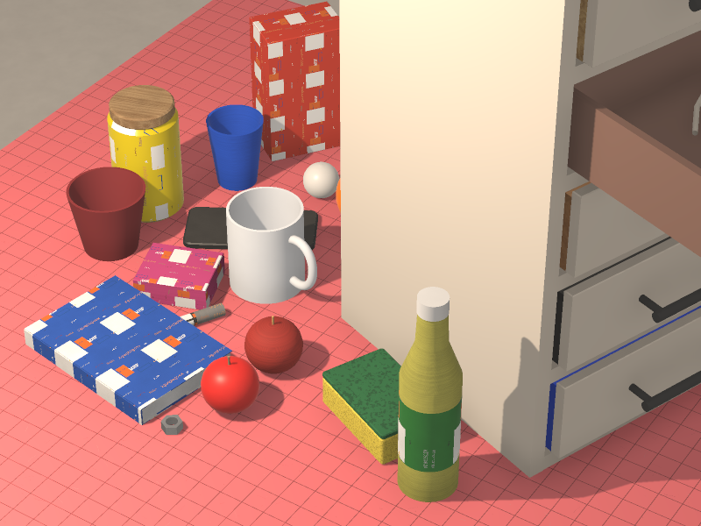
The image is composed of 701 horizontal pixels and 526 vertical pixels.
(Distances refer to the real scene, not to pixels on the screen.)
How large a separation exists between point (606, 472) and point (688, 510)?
90mm

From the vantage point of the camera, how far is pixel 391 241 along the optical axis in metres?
1.978

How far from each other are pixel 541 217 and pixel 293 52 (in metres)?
0.625

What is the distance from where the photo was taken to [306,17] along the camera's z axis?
230.9cm

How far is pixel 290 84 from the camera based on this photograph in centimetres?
230.9

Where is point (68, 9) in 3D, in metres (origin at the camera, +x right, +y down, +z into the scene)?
(-0.618, -0.557, 4.289)

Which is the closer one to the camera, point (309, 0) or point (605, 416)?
point (605, 416)

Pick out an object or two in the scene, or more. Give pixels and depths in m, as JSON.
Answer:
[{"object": "sponge", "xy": [367, 401], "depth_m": 1.958}, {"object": "box", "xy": [180, 275], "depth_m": 2.140}]

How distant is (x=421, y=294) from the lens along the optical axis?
1.787 meters

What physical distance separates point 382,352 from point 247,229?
8.12 inches

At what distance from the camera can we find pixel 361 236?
202.4 centimetres

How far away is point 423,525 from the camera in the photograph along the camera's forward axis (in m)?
1.876

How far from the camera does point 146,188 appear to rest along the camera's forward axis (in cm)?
223.0

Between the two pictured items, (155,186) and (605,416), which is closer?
(605,416)

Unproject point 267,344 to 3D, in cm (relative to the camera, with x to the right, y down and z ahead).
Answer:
(-8.5, 8.4, 201.7)

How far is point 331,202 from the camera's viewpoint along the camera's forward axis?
7.541 ft

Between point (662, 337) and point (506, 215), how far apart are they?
24.6 centimetres

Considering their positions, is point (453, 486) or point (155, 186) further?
point (155, 186)
